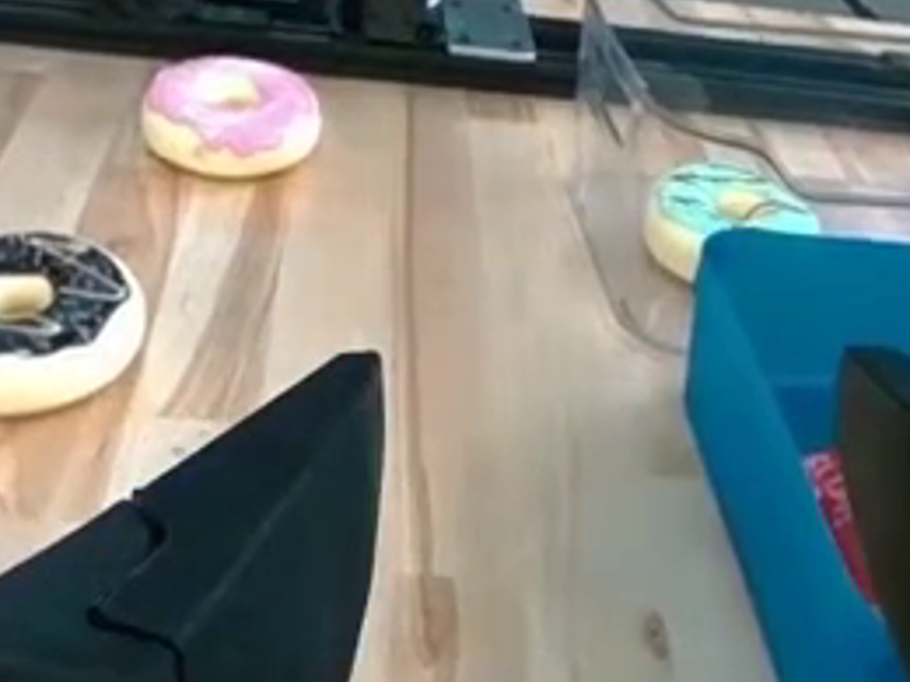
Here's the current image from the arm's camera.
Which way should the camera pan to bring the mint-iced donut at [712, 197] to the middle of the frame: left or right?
right
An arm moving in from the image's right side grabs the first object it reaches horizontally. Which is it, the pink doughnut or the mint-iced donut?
the mint-iced donut
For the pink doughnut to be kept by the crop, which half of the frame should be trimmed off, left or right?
right
